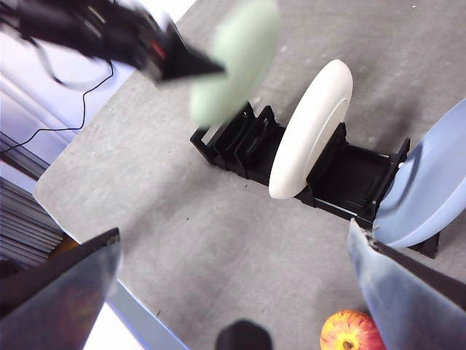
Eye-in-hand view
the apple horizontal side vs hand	Right
